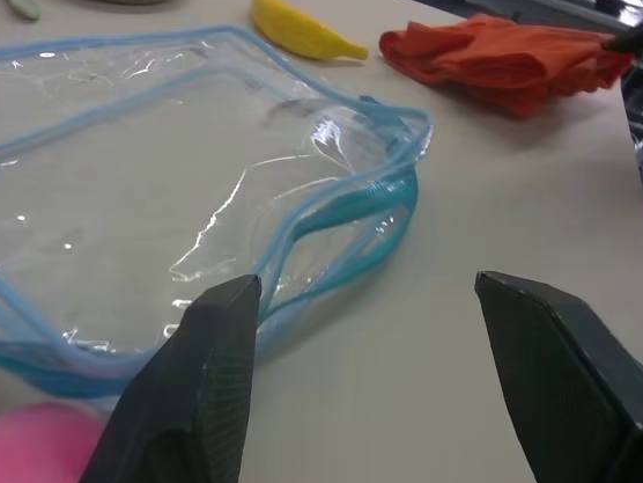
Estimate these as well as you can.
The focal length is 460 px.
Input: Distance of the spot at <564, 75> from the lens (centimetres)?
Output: 42.1
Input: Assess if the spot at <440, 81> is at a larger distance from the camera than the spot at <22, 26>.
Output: Yes
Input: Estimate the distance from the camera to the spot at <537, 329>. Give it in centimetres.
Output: 7.5
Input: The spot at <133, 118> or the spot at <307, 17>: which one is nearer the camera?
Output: spot at <133, 118>
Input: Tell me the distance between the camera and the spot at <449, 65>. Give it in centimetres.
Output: 43.3
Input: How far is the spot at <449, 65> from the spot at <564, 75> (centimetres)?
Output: 10.5
